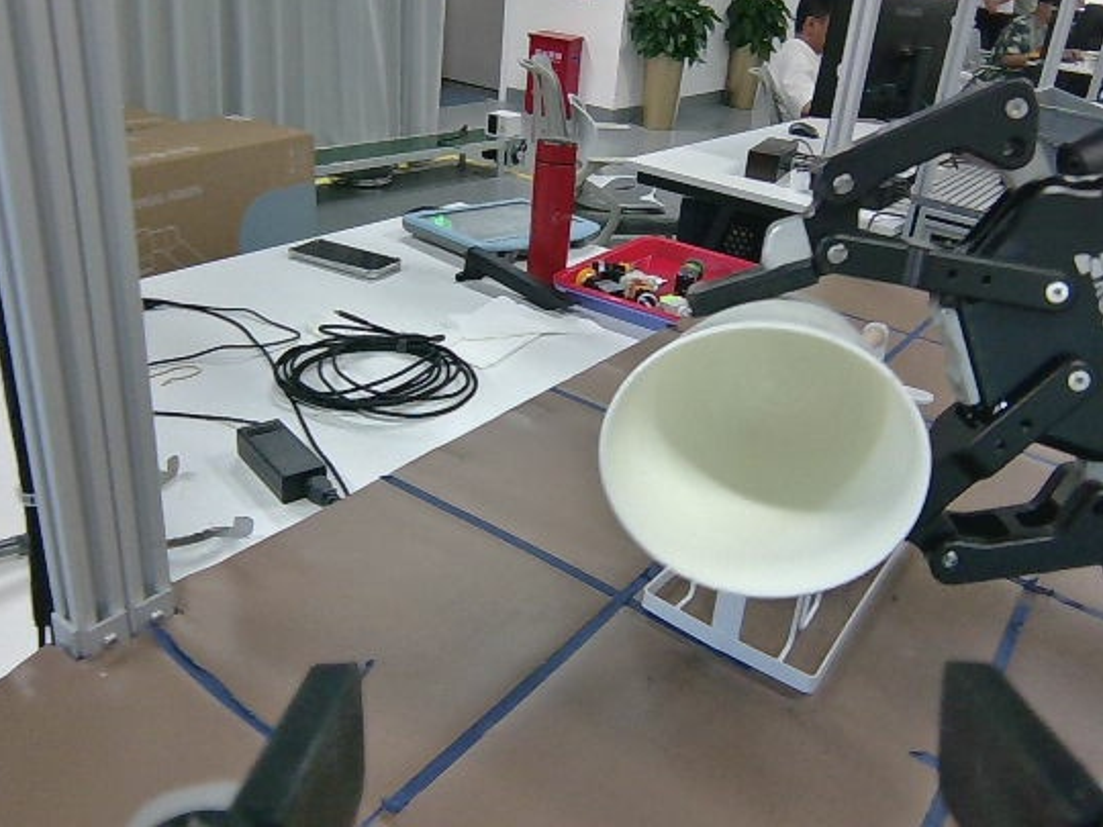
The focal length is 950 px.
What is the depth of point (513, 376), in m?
1.164
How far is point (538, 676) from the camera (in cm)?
60.7
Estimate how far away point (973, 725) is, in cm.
13.3
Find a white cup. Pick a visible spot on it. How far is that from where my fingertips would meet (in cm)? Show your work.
Where the fingertips would meet: at (660, 680), depth: about 16.0 cm
White cup: at (766, 454), depth: about 30.9 cm
Ahead = object depth - fingertip depth = 30.9 - 16.0 = 14.9 cm
Right of the fingertips: about 4.6 cm
Down from the fingertips: about -2.0 cm
Total distance = sqrt(ahead^2 + right^2 + down^2) = sqrt(14.9^2 + 4.6^2 + (-2.0)^2) = 15.7 cm
